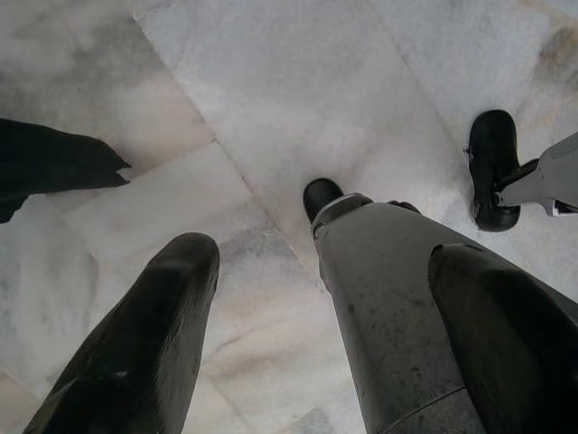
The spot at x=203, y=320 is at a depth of 0.090 m.
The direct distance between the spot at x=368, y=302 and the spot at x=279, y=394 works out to 0.636 m.
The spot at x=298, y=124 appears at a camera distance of 0.601 m.
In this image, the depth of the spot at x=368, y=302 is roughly 0.128 m.
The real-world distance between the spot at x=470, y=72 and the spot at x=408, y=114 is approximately 0.116 m.
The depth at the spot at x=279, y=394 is 0.687 m.
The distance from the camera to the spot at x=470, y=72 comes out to 0.587 m.
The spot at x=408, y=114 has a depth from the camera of 0.597 m.
